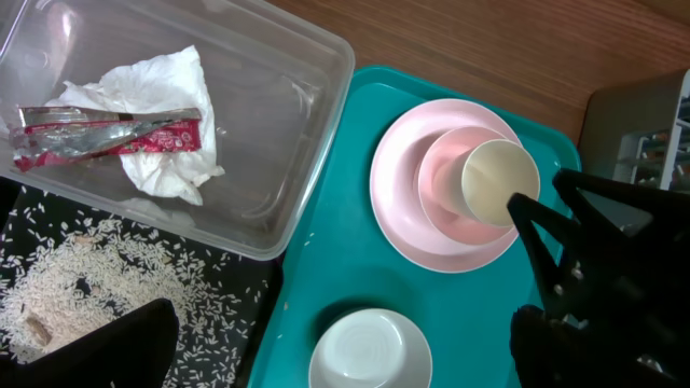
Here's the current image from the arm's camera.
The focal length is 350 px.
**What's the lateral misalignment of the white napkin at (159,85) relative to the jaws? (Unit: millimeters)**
Left by 172 millimetres.

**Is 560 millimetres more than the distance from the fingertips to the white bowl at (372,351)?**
Yes.

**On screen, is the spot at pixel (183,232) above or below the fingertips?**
Above.

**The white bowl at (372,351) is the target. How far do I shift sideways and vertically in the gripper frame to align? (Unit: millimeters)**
Right by 28 millimetres and down by 243 millimetres.

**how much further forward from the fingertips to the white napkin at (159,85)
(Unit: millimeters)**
259 millimetres.

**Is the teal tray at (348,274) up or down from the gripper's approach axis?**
Down.

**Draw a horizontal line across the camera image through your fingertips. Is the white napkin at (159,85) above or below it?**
Above.

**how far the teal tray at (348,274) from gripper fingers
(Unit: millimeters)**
284 millimetres.

